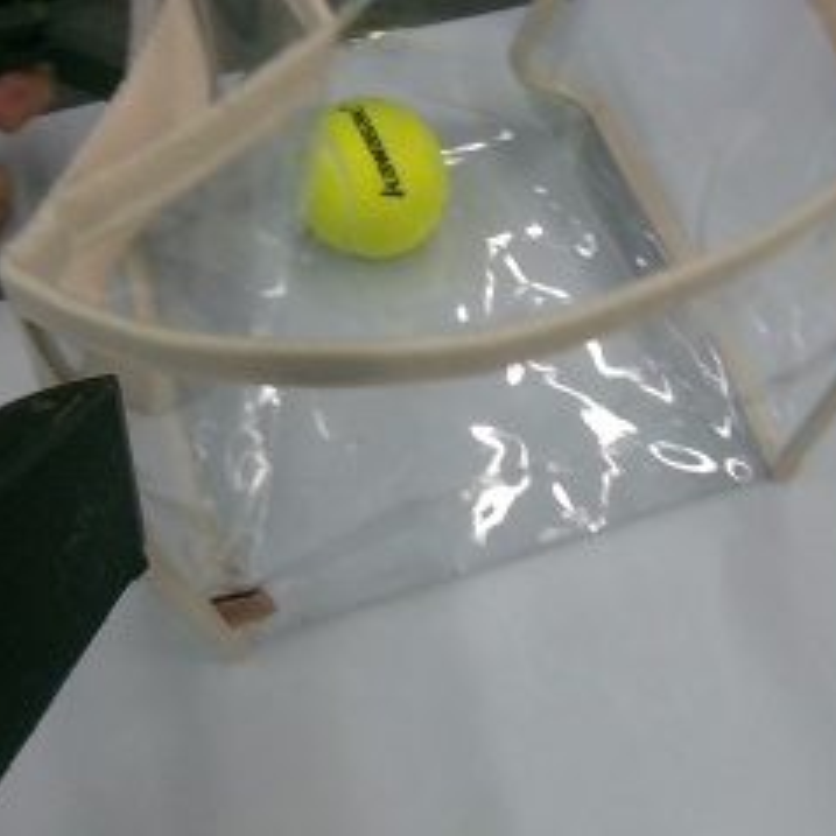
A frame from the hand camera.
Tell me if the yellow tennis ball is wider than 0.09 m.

no

